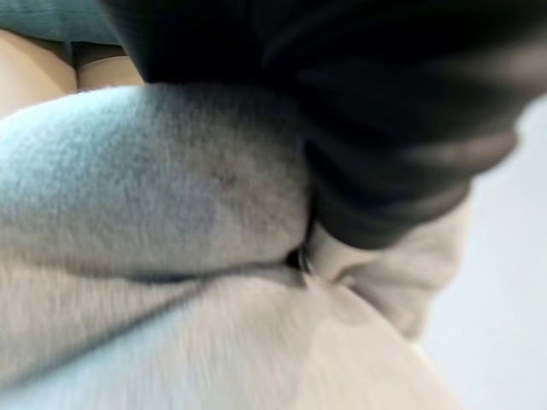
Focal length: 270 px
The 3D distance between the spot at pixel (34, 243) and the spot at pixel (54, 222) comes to 0.3 in.
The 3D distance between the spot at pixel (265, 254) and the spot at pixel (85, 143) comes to 2.3 in.
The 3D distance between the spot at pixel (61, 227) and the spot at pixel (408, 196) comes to 3.6 in.
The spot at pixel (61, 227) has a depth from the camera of 2.9 in.
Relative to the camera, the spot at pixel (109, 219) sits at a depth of 2.9 in.
